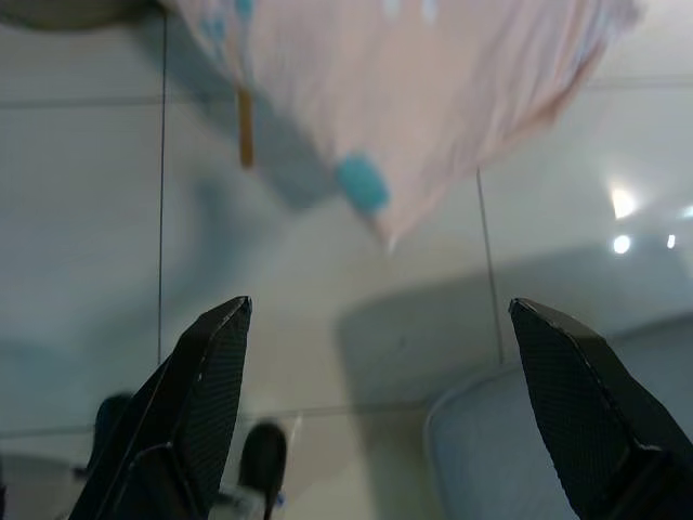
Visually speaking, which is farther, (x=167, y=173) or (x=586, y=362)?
(x=167, y=173)

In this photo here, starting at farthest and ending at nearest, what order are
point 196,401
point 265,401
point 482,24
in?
point 265,401, point 482,24, point 196,401

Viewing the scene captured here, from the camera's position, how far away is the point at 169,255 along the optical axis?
75.0 centimetres

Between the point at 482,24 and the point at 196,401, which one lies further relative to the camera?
the point at 482,24

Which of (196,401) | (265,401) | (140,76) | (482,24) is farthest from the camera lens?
(140,76)

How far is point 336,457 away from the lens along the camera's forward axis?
2.171ft

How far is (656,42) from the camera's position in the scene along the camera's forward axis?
0.913 meters

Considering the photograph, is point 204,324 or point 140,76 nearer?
point 204,324

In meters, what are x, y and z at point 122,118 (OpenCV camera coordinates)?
(-0.427, -0.260, 0.832)

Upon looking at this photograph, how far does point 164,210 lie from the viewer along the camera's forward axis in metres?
0.771

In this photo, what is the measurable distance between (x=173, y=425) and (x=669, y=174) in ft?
3.410

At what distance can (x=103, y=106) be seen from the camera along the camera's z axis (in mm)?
842

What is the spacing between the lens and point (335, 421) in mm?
675

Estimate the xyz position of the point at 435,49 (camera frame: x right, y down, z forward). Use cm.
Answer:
(5.8, -13.4, 28.5)

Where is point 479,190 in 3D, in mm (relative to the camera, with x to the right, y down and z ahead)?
(245, -120, 812)

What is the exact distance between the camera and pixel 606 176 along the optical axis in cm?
84.8

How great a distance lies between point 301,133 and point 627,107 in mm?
848

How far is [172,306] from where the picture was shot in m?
0.726

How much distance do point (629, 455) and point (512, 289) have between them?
2.486 feet

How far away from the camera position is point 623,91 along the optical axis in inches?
34.78

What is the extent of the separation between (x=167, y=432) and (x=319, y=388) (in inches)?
25.43

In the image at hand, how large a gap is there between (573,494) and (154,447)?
0.250ft

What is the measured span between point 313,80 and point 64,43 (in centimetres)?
86.1
